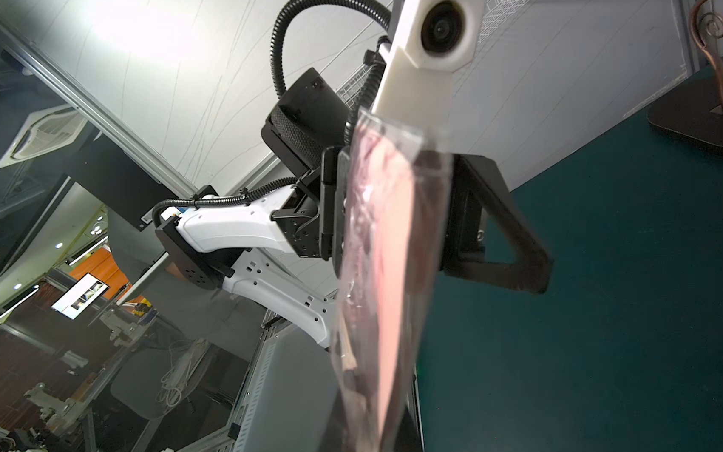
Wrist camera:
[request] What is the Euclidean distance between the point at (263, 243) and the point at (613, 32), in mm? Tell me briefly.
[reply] The real-world distance between the point at (263, 243) and the point at (613, 32) is approximately 718 mm.
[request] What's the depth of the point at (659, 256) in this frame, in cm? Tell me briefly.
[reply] The point at (659, 256) is at a depth of 38.9 cm.
